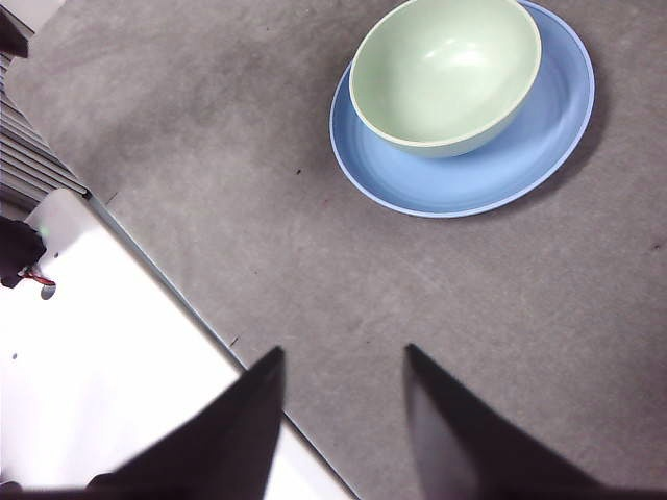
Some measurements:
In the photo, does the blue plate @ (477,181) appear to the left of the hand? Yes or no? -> No.
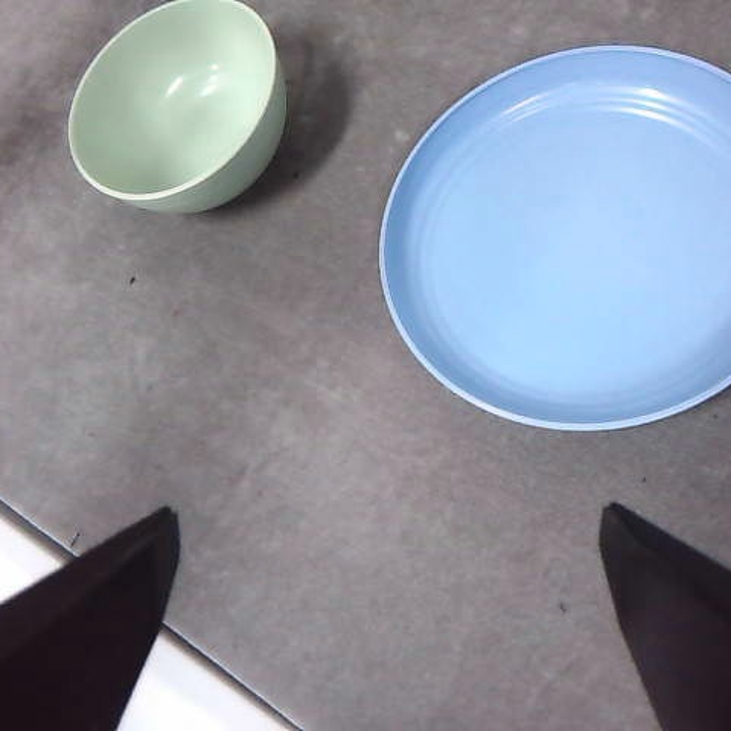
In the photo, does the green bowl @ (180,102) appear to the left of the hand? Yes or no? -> Yes.
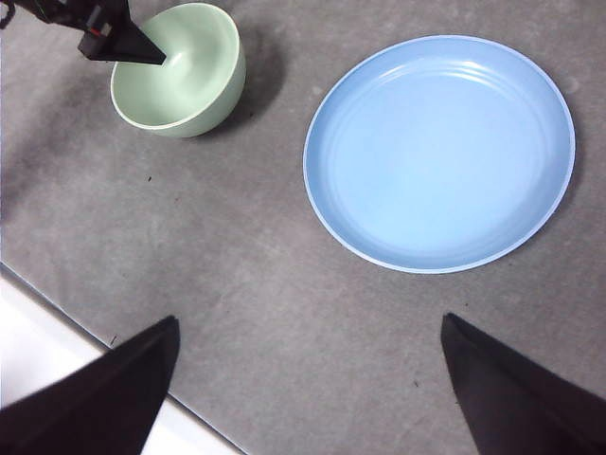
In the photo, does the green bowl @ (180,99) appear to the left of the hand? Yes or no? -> Yes.
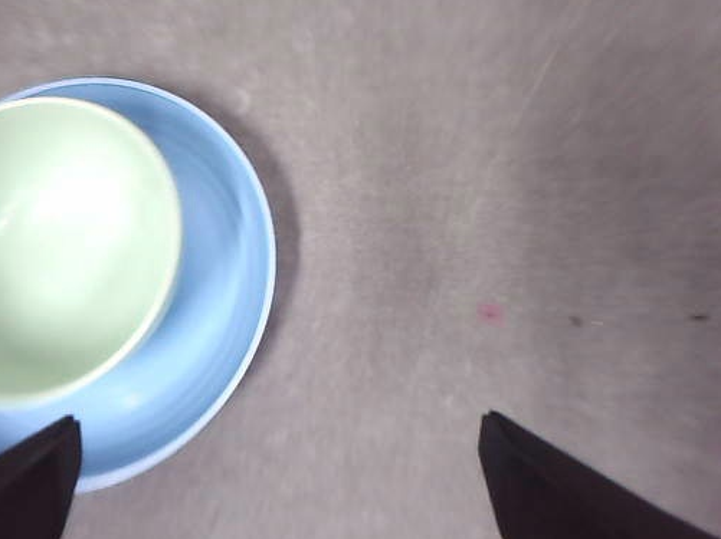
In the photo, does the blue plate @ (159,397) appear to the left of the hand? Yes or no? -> Yes.
